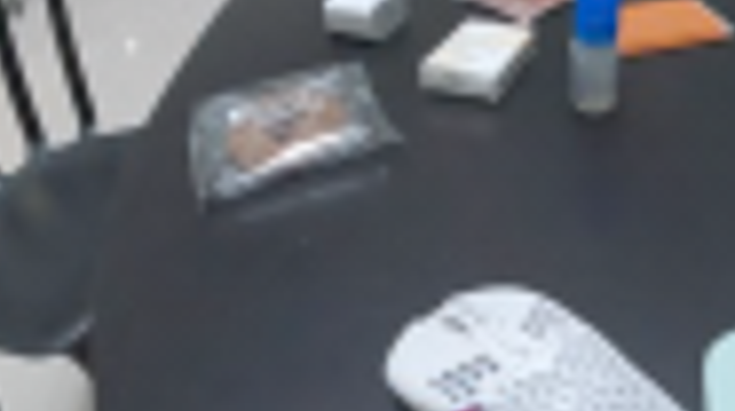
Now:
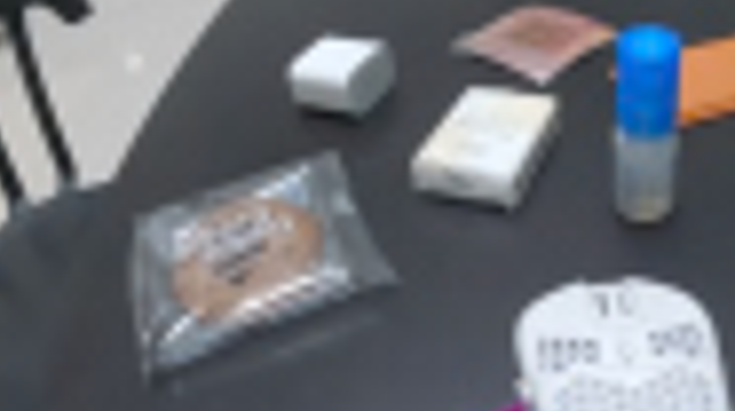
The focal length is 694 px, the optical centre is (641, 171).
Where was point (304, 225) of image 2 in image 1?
[334, 104]
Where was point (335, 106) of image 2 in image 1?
[360, 33]
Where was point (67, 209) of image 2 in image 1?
[86, 151]
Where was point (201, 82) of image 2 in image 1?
[243, 18]
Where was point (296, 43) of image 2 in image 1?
out of view
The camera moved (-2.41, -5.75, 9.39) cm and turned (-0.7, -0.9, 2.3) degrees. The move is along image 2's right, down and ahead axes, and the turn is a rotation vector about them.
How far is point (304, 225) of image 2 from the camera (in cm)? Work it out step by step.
Same point in image 1: (334, 104)
Lens distortion: too large to triangulate
Depth by eye ~ 27.2 cm
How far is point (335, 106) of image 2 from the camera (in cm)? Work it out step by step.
Same point in image 1: (360, 33)
Lens distortion: too large to triangulate
Depth by eye ~ 35.2 cm
